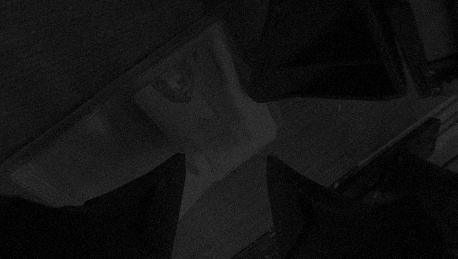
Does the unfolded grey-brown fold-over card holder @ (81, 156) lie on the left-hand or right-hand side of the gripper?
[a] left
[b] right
[a]
